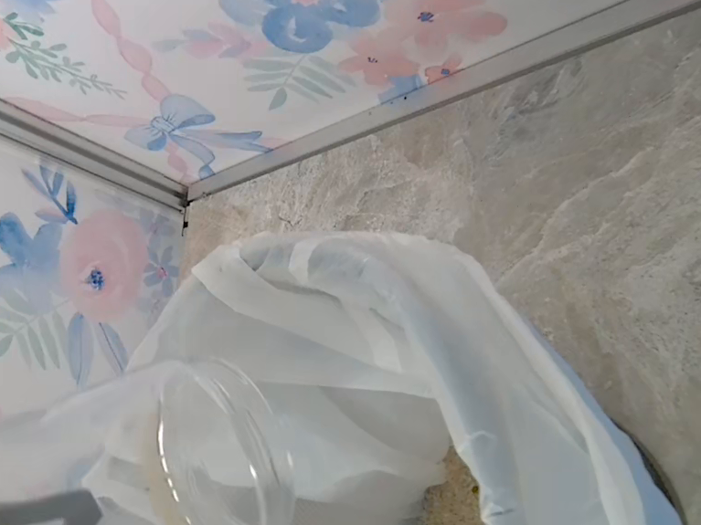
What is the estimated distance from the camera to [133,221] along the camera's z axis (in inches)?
33.25

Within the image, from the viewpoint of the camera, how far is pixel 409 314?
0.21m

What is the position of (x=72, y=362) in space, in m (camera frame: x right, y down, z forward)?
(-0.357, 0.120, 0.733)

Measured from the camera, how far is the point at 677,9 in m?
0.49

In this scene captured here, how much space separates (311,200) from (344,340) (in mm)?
395

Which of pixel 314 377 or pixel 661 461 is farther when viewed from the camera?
pixel 661 461

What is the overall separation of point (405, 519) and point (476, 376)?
0.29 meters

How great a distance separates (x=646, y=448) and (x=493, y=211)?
203mm

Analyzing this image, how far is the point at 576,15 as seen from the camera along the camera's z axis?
21.29 inches

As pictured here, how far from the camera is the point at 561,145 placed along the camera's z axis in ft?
1.66

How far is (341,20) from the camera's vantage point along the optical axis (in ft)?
1.84

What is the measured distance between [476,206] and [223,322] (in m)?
0.31

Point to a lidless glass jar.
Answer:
[226, 465]

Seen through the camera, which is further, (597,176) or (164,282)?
(164,282)

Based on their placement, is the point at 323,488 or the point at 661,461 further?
the point at 661,461

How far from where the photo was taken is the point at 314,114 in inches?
27.18

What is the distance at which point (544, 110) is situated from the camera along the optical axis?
52.5 cm

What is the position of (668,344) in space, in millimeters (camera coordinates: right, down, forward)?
(195, 52, 417)
